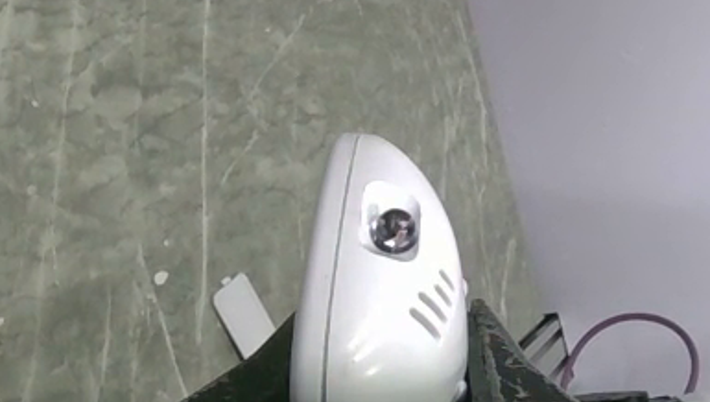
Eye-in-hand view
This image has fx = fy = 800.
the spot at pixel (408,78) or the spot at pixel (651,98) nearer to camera the spot at pixel (408,78)
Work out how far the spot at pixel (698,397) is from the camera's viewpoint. 74.4 cm
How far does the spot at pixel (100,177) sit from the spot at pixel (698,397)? 64.1 cm
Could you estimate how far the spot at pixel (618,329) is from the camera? 78.0 cm
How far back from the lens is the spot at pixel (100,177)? 31.4 cm
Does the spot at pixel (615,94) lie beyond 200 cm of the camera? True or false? false
